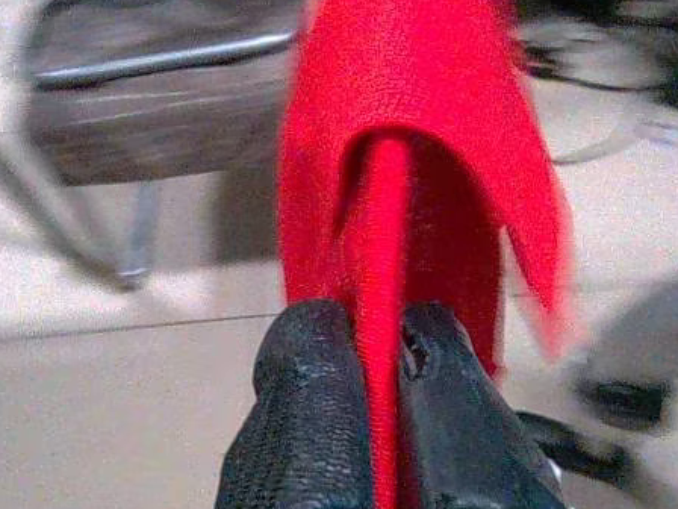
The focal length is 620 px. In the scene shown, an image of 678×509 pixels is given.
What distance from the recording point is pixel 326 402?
6.4 cm

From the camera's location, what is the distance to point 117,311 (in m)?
1.060

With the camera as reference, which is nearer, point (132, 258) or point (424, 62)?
point (424, 62)

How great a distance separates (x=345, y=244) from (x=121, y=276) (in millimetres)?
1045

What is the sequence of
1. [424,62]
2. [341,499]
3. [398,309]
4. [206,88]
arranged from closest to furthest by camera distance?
[341,499]
[398,309]
[424,62]
[206,88]

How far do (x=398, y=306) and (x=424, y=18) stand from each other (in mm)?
55

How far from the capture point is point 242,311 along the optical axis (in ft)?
3.428

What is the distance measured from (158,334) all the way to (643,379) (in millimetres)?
744

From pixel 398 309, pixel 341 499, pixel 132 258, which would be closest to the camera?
pixel 341 499

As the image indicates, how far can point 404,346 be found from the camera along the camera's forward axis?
0.076 meters

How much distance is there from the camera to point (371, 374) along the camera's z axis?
7.2cm

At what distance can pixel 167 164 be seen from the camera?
859 mm

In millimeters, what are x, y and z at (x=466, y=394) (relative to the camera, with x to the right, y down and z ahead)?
(14, 15, 66)

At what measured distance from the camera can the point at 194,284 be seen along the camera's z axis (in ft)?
3.568

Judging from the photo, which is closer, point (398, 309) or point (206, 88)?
point (398, 309)

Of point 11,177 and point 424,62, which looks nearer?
point 424,62

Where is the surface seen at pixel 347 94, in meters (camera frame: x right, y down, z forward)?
(0.001, -0.025, 0.099)

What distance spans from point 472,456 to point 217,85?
812 millimetres

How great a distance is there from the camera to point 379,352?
0.243 feet

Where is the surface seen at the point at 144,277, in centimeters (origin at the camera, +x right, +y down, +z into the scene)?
(-35.7, 4.3, 110.0)

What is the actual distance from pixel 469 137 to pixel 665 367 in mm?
531

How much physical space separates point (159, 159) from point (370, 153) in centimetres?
81.0

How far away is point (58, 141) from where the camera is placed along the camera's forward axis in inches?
32.19
